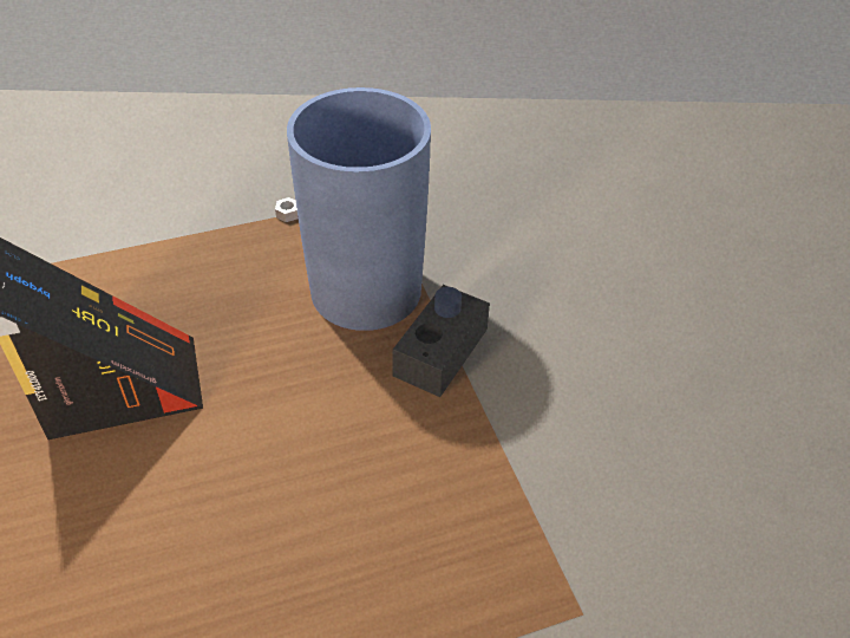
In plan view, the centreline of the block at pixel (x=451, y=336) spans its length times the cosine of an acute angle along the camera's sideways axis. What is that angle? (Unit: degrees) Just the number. 61
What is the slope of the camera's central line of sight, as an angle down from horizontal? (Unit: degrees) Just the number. 47
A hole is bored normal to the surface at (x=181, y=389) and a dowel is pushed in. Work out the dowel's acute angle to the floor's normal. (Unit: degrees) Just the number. 51
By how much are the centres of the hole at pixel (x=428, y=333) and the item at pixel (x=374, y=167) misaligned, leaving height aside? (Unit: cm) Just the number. 9.0
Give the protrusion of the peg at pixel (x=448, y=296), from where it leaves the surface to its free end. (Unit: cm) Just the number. 1.3
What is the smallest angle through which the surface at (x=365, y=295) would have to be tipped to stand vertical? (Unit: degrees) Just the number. 2
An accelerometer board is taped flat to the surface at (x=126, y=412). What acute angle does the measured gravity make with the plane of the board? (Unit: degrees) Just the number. 0
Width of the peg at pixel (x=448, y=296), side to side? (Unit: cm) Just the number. 2.0
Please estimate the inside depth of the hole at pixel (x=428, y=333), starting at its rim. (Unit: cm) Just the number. 1.1
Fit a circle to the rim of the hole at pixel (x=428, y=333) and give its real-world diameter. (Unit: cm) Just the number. 2.0
